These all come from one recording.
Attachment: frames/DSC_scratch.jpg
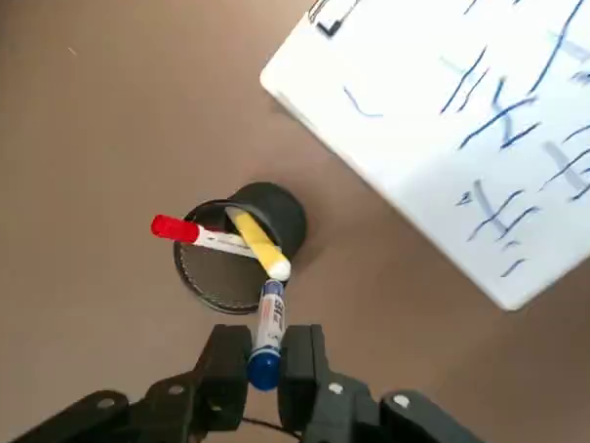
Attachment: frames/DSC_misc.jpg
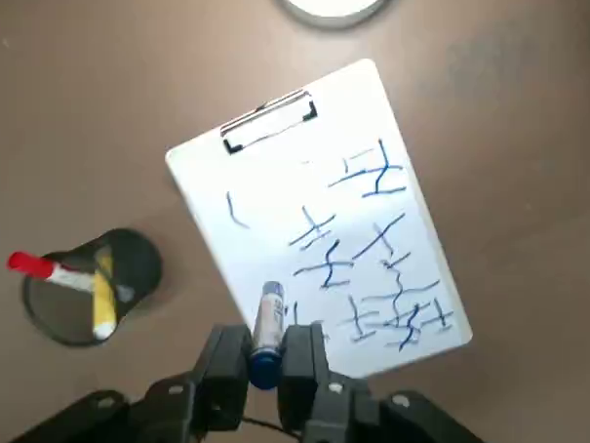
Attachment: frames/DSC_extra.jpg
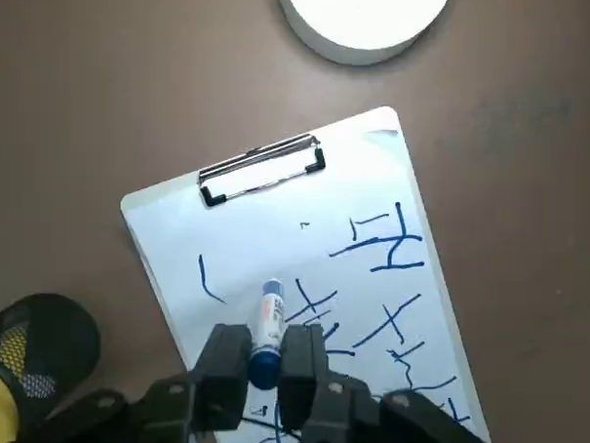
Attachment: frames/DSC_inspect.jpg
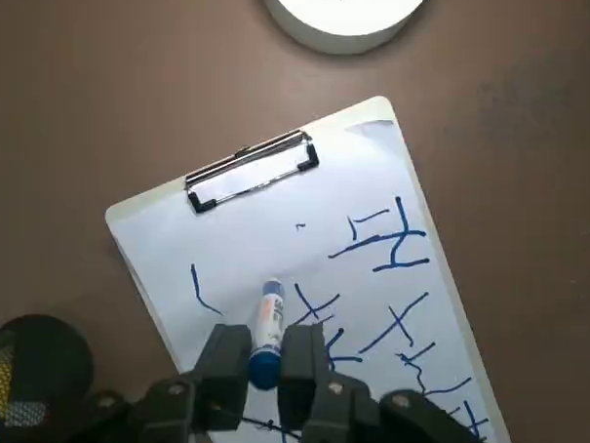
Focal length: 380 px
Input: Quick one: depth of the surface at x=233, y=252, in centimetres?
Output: 27.7 cm.
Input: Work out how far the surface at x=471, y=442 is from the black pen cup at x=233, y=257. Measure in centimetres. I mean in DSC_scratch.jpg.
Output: 23.3 cm.
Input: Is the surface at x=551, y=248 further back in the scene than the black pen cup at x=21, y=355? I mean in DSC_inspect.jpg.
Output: Yes.
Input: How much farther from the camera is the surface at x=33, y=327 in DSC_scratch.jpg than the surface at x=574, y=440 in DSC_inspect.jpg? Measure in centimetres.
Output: 15.3 cm.
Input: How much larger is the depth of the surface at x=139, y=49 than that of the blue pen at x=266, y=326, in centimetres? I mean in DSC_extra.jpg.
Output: 12.5 cm.
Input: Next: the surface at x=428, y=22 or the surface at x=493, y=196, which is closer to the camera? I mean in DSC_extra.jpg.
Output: The surface at x=428, y=22.
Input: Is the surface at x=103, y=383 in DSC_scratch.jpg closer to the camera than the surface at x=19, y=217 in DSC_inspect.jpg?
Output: No.
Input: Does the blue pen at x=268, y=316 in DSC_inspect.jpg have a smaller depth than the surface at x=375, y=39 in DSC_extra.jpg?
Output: Yes.
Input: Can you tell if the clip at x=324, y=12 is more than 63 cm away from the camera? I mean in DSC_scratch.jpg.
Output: No.
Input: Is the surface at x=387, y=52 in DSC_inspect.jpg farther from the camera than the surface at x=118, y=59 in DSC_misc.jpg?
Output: No.
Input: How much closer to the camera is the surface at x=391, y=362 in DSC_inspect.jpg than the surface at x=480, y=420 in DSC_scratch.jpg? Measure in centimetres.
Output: 8.3 cm.
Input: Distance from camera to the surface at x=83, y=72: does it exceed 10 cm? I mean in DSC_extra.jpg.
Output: Yes.
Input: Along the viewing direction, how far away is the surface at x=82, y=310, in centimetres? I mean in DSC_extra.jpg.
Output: 29.4 cm.
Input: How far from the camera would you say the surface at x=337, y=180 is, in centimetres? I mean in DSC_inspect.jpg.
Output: 27.4 cm.
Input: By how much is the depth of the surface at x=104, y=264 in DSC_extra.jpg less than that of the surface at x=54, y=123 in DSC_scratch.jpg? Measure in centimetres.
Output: 9.0 cm.
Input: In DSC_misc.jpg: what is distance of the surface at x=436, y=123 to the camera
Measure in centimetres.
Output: 35.5 cm.
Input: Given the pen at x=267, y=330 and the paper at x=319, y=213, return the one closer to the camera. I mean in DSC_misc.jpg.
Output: The pen.
